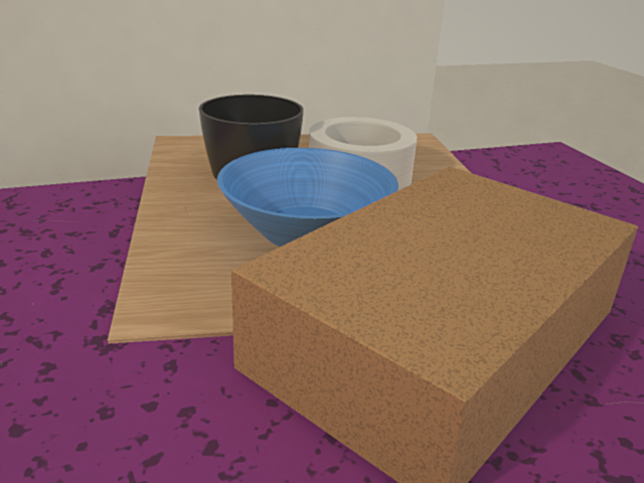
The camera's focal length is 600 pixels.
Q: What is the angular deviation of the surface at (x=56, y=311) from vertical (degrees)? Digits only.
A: 90
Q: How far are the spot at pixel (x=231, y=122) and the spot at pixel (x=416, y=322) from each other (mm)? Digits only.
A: 325
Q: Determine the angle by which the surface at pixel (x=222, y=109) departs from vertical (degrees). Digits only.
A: 5
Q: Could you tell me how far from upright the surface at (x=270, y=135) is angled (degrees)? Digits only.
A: 5
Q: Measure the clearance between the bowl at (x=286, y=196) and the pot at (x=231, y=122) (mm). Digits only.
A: 15
